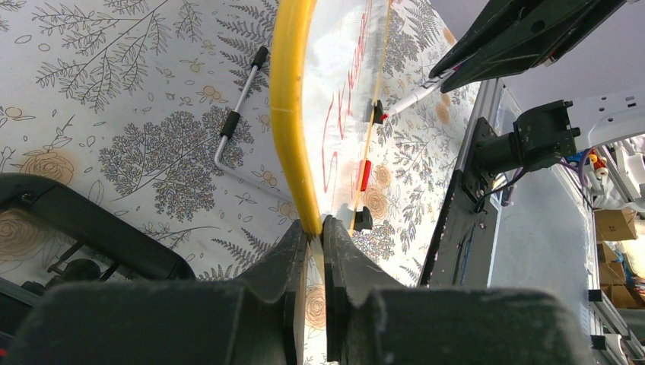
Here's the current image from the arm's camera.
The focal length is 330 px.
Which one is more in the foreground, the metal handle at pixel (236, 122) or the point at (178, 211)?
the point at (178, 211)
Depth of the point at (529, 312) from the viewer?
approximately 3.2 cm
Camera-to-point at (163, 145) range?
approximately 26.6 cm
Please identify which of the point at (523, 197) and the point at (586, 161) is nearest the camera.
the point at (523, 197)
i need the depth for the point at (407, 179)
approximately 45.3 cm
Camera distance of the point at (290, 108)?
approximately 7.6 cm
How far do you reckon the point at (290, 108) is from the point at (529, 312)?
approximately 6.1 cm
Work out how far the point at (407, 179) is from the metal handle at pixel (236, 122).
approximately 25.1 cm
